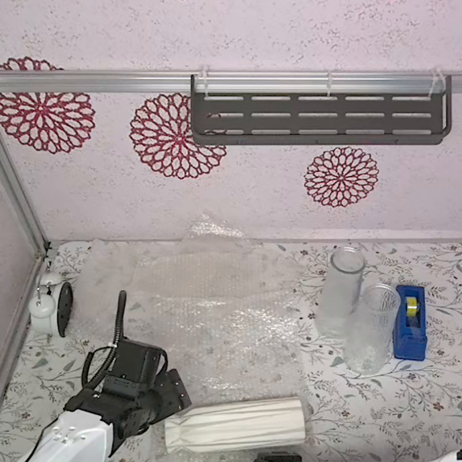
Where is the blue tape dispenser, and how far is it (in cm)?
(409, 339), 98.1 cm
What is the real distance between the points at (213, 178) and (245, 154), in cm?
10.0
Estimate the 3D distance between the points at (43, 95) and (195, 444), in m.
0.730
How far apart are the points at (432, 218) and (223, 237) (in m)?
0.518
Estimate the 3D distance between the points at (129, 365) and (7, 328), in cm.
59.9
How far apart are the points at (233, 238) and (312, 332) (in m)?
0.327
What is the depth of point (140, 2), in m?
0.854
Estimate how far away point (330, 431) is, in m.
0.927
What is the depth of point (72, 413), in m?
0.598
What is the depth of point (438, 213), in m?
1.226
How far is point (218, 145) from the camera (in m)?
1.082
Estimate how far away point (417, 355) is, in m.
1.011
